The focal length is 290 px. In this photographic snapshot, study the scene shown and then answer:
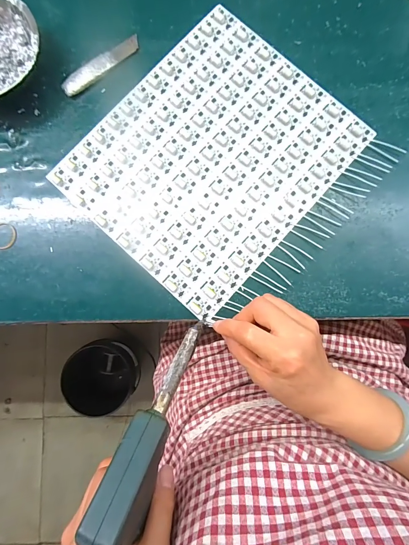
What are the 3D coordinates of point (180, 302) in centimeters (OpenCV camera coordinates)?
(-2.6, 3.3, 30.9)

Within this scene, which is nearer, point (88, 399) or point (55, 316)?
point (55, 316)

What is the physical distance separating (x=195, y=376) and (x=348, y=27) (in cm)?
47.8

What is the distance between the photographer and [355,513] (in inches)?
7.02

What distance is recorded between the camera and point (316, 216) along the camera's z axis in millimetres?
319

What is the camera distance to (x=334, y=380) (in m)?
0.264

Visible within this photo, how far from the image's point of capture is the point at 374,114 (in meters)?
0.336

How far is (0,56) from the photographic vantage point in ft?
1.092

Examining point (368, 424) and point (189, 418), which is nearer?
point (368, 424)

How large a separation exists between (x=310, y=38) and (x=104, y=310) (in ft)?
1.323

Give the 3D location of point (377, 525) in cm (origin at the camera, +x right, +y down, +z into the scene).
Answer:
(10.3, 15.0, 17.0)

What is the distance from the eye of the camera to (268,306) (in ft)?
0.860

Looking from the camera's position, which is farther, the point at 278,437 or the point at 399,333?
the point at 399,333

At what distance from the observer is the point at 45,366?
39.86 inches

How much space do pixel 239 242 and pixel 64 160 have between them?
0.712 feet

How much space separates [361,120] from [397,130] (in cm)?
4.5

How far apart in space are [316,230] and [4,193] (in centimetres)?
35.1

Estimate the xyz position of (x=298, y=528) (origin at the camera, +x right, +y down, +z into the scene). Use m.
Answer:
(0.061, 0.166, 0.185)

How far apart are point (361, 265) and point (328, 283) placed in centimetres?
4.1

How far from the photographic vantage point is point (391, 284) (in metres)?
0.309

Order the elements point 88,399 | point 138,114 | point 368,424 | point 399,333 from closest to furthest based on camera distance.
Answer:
point 368,424 → point 138,114 → point 399,333 → point 88,399

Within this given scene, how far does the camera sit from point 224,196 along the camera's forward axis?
0.319 metres

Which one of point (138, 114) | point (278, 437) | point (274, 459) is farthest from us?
point (138, 114)
